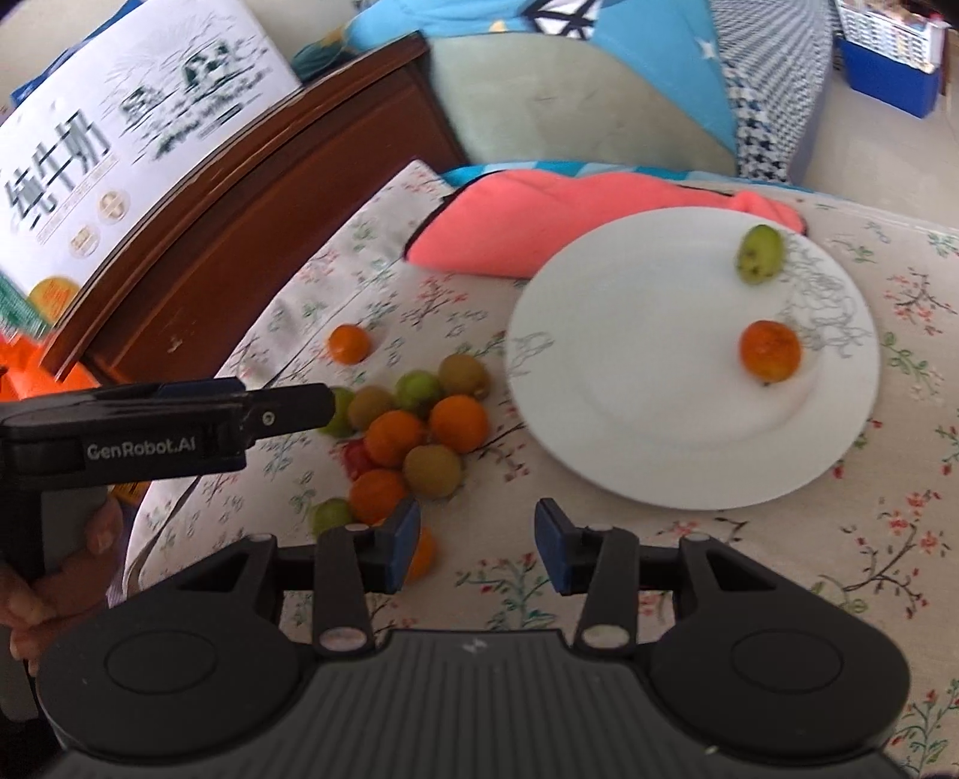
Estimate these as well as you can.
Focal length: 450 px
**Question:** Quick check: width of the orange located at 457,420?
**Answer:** 3.1 centimetres.

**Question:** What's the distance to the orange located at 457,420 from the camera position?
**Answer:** 22.5 centimetres.

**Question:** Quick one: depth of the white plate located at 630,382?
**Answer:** 21.5 centimetres.

